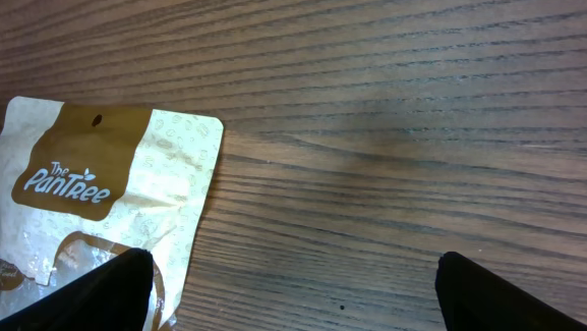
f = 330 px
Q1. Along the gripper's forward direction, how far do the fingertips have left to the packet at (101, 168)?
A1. Approximately 8.3 centimetres.

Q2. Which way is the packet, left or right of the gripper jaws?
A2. Left!

